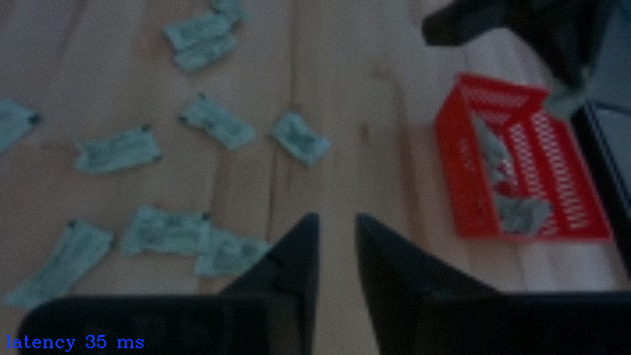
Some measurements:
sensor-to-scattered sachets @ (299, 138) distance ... 27.8 centimetres
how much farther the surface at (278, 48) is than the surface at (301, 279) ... 25.2 centimetres
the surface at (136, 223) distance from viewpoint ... 21.1 centimetres
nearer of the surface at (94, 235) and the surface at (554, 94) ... the surface at (94, 235)
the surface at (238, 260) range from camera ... 22.4 centimetres
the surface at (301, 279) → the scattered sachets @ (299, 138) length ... 22.1 centimetres
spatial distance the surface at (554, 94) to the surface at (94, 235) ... 34.8 centimetres
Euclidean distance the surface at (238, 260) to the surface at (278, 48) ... 20.7 centimetres
